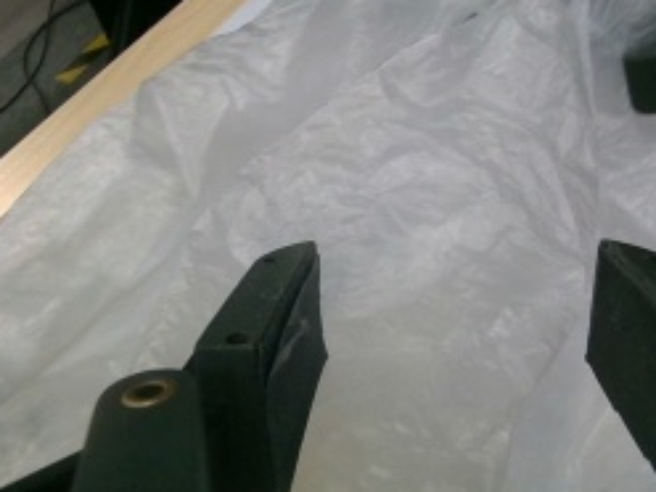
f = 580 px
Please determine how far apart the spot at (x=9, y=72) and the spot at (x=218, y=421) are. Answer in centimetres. 185.2 centimetres
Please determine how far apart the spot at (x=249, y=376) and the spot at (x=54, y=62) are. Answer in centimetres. 182.1 centimetres
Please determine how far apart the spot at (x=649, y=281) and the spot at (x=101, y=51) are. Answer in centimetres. 178.4 centimetres
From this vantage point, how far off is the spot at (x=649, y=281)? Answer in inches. 3.0 inches
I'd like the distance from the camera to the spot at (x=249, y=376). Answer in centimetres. 6.7 centimetres
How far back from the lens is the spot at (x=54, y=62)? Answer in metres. 1.657 metres
